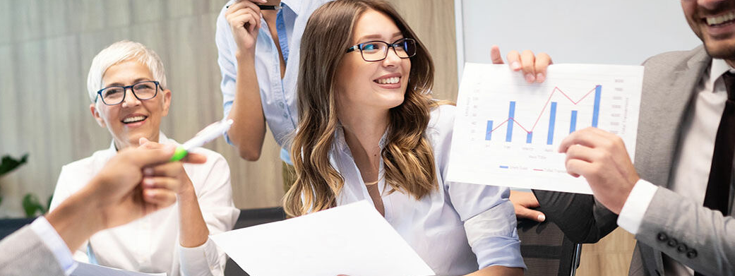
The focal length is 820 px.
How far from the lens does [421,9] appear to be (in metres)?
3.80

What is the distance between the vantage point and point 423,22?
380cm

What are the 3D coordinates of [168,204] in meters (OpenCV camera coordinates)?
(-0.30, 0.10, 1.22)

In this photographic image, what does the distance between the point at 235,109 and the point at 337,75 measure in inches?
20.1

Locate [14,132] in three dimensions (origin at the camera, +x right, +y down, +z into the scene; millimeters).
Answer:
(-2480, -37, 5596)

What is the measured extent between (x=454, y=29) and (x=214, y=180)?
1.42 m

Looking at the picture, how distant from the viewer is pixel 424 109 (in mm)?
2245

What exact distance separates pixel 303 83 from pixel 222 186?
69 centimetres

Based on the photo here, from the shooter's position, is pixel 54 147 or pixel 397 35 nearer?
pixel 397 35

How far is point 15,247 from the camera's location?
3.38ft

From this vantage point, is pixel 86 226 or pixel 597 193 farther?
pixel 597 193

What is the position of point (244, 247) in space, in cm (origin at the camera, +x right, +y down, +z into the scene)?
(-24, 21, 158)

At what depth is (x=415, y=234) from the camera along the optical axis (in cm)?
208

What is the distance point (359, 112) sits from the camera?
2.27 metres

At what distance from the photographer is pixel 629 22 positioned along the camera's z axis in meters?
3.32

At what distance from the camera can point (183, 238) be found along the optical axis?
2.36 m

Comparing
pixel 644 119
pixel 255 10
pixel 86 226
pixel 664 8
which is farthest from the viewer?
pixel 664 8

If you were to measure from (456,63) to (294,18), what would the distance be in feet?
4.35

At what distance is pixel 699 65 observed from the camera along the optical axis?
1.89m

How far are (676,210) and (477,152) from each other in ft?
1.25

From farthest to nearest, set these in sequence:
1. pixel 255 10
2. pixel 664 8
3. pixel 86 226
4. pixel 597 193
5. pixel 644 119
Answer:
pixel 664 8 > pixel 255 10 > pixel 644 119 > pixel 597 193 > pixel 86 226

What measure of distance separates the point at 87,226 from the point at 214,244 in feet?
4.10

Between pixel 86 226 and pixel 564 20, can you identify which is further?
pixel 564 20
